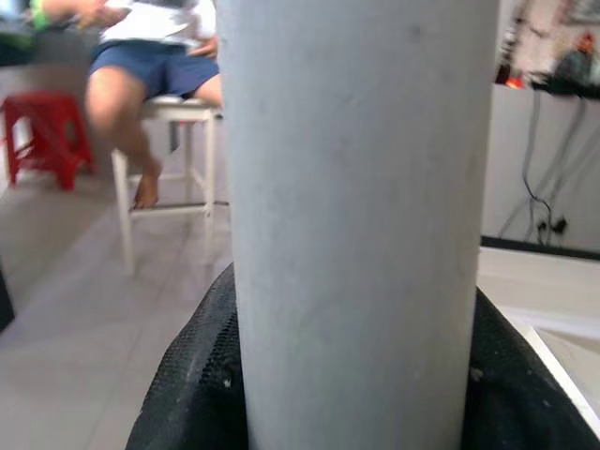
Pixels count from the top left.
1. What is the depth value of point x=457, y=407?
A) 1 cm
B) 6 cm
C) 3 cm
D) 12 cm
B
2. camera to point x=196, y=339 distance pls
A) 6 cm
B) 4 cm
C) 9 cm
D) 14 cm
A
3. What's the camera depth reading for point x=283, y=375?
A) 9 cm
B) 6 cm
B
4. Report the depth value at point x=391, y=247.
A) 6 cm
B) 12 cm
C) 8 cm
A
